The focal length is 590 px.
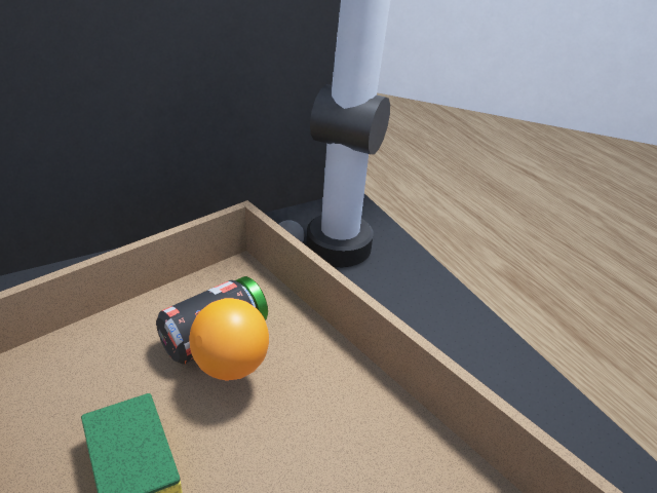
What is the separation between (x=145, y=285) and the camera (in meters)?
0.718

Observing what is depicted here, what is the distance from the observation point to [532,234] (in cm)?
205.6

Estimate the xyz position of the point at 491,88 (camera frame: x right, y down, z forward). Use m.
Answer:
(0.760, -0.739, 2.804)

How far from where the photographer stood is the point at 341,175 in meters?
0.731

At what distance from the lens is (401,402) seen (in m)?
0.618

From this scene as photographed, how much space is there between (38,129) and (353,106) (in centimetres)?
41.0

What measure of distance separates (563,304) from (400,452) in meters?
1.351

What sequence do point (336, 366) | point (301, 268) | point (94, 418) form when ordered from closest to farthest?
point (94, 418) < point (336, 366) < point (301, 268)

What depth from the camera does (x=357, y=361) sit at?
0.659m

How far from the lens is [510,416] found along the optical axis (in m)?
0.524

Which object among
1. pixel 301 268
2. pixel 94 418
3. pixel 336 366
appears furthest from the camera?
pixel 301 268

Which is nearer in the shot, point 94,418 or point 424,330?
point 94,418

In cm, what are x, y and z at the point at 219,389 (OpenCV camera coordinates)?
(-11.5, 15.1, 61.2)

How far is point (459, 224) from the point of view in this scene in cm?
207.9

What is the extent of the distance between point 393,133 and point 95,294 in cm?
212.4

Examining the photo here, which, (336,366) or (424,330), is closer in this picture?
(336,366)

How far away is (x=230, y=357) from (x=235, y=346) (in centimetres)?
1.2

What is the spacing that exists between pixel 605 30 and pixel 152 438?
2612mm

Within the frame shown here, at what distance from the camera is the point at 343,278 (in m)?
0.660

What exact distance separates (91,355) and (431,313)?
1.328ft

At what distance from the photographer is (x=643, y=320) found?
1.736 m

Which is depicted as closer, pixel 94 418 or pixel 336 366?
pixel 94 418

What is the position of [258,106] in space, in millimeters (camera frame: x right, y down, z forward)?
(-106, -212, 879)
